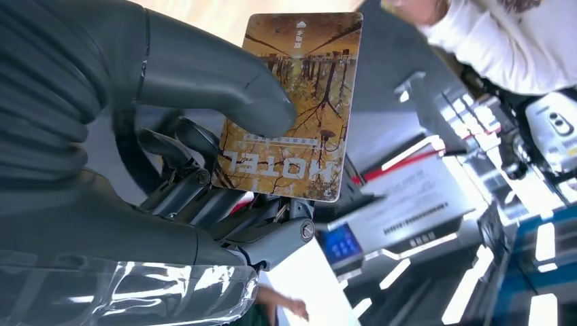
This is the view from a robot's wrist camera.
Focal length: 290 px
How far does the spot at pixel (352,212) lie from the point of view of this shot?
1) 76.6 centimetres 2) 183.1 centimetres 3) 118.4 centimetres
3)
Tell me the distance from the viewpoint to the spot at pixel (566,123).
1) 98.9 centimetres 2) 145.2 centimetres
2)
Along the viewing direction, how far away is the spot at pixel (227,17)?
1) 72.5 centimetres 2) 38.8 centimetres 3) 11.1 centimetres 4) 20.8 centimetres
2)
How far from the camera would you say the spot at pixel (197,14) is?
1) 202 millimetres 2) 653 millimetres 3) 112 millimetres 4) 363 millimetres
4)
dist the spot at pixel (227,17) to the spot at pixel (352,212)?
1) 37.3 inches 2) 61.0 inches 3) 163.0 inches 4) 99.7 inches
1)
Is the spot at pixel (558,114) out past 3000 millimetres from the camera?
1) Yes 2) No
2)
